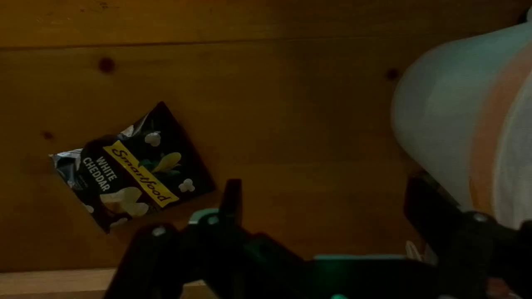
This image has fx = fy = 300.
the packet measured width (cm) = 14.5
